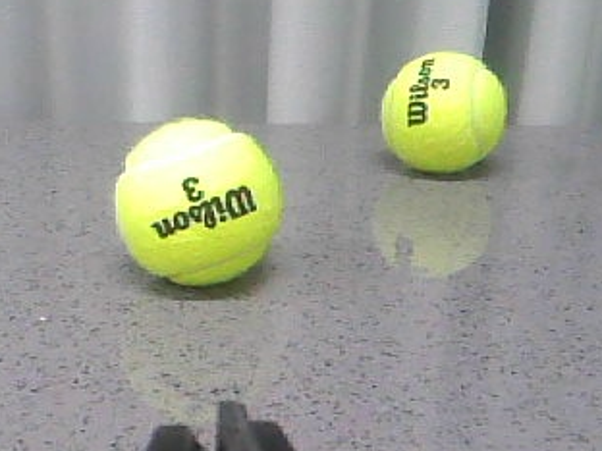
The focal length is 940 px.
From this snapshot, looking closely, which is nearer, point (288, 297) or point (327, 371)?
point (327, 371)

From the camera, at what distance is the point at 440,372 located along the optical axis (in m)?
0.330

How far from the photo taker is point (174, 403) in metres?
0.302

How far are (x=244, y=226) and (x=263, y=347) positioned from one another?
5.2cm

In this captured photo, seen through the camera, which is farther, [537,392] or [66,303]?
[66,303]

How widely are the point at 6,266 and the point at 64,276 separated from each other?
2.9cm

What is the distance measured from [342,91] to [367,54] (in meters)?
0.031

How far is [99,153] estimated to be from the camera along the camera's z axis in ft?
1.905

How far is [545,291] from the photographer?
15.73 inches

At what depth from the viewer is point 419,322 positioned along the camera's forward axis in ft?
1.204

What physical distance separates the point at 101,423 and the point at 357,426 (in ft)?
0.263

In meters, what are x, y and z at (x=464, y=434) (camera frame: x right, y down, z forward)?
(0.050, 0.064, 0.294)

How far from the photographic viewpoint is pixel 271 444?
0.112m

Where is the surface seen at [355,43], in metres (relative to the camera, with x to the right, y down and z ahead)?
(0.038, -0.127, 0.676)

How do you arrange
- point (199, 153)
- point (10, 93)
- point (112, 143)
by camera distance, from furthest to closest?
point (10, 93) > point (112, 143) > point (199, 153)

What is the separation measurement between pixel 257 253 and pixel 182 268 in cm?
3.2

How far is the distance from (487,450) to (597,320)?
0.361 ft

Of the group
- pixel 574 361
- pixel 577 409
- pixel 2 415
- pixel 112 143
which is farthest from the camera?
pixel 112 143

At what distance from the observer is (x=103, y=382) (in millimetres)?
313

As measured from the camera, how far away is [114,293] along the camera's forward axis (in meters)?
0.380

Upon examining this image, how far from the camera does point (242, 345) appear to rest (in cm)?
34.2

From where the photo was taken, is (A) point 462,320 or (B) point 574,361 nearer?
(B) point 574,361

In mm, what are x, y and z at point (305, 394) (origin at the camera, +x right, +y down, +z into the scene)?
(2, 56, 312)
